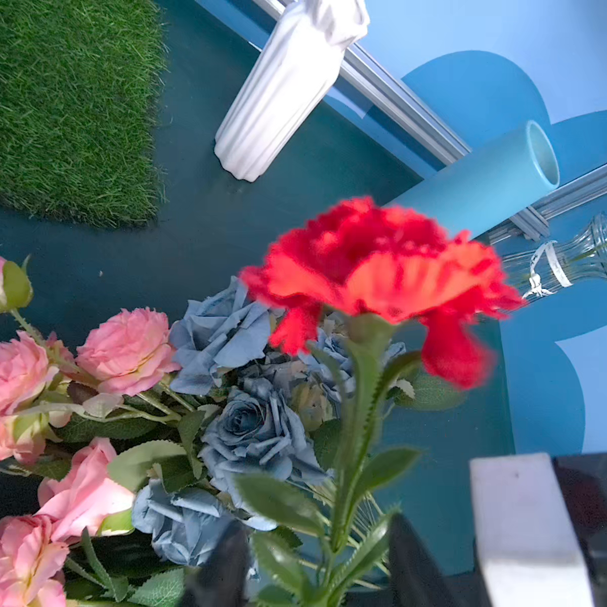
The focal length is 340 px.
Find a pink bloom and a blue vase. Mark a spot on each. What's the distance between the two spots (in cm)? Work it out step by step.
Pink bloom: at (126, 352), depth ~ 21.4 cm
Blue vase: at (497, 180), depth ~ 33.9 cm
Difference across the image ~ 33.7 cm
Depth difference = 33.9 - 21.4 = 12.5 cm
Distance = sqrt(difference across the image**2 + depth difference**2) = sqrt(33.7**2 + 12.5**2) = 35.9 cm
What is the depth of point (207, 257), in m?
0.323
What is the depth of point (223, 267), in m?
0.331
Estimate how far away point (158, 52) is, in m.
0.321
